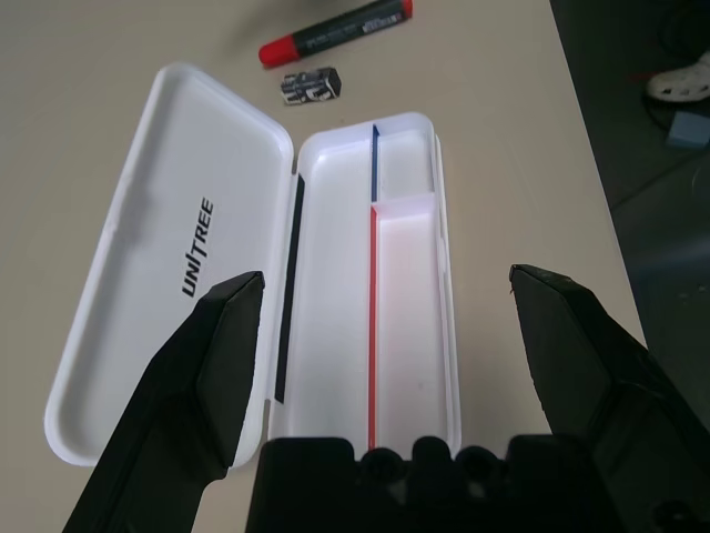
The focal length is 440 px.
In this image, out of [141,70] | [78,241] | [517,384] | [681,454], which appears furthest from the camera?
[141,70]

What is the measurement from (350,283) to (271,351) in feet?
0.18

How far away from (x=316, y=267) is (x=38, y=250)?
23.8 cm

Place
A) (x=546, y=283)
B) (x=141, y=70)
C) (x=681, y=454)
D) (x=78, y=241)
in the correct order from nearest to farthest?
(x=681, y=454)
(x=546, y=283)
(x=78, y=241)
(x=141, y=70)

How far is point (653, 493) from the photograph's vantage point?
6.8 centimetres

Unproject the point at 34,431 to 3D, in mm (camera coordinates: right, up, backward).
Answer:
(-188, -95, -256)

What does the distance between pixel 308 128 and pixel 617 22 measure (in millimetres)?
1454

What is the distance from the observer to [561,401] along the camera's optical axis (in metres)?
0.09

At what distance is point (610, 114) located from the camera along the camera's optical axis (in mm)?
1187

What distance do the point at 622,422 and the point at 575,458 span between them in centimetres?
2.1

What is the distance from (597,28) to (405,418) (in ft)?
5.14

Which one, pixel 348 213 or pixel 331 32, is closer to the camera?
pixel 348 213

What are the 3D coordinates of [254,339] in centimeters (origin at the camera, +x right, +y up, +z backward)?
(-2.7, -1.8, -11.6)

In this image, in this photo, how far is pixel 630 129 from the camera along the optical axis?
1150 mm

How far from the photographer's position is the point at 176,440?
8.0 centimetres

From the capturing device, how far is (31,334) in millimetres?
294

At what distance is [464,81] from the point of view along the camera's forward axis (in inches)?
11.38

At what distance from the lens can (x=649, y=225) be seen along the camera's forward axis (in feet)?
1.23

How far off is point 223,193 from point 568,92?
21.1 cm

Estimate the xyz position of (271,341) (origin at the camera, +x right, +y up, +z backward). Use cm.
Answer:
(-4.2, -3.6, -22.2)

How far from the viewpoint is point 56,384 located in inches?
6.12

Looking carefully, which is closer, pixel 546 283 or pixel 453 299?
pixel 546 283
